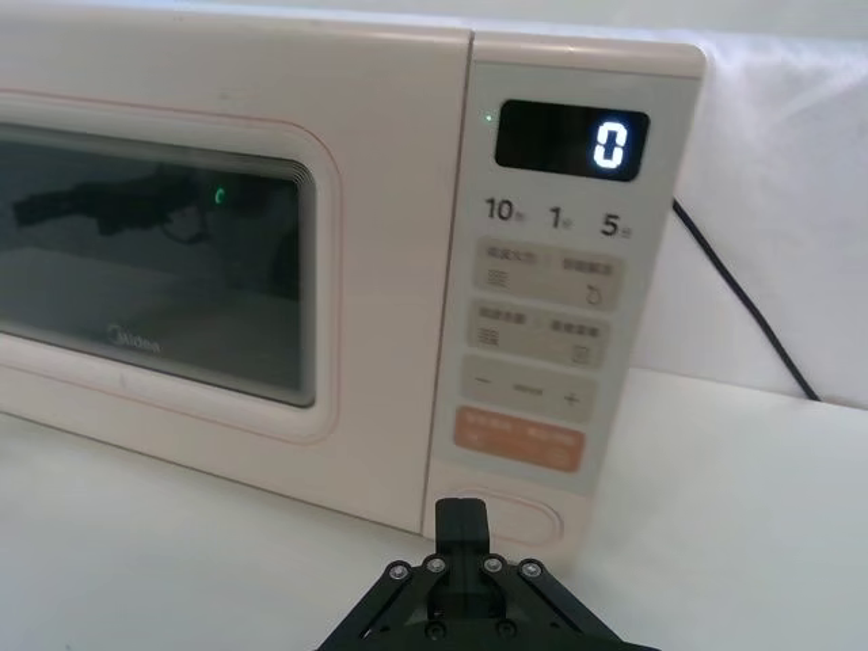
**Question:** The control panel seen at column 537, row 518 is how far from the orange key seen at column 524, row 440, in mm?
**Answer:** Approximately 49 millimetres.

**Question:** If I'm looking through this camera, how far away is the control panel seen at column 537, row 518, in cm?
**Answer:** Approximately 27.8 centimetres.

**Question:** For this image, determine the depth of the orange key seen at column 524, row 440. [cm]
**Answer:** Approximately 26.1 centimetres.

